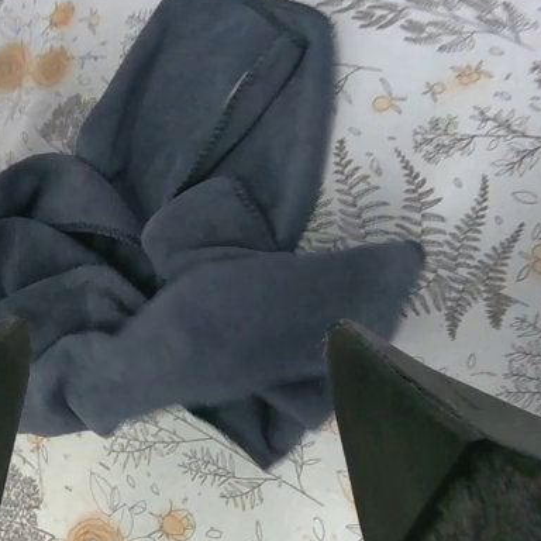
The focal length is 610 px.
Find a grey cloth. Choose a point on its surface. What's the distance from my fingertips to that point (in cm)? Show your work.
Where the fingertips would meet: pixel (176, 329), depth ≈ 14.9 cm
Grey cloth: pixel (127, 240), depth ≈ 33.8 cm
Ahead = object depth − fingertip depth = 33.8 − 14.9 = 18.9 cm
Right of the fingertips ≈ -2.8 cm
Down from the fingertips ≈ -2.7 cm
Straight-line distance = √(ahead² + right² + down²) = √(18.9² + (-2.8)² + (-2.7)²) = 19.3 cm
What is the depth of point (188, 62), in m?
0.360
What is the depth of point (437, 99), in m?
0.303
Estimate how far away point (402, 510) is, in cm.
9.9
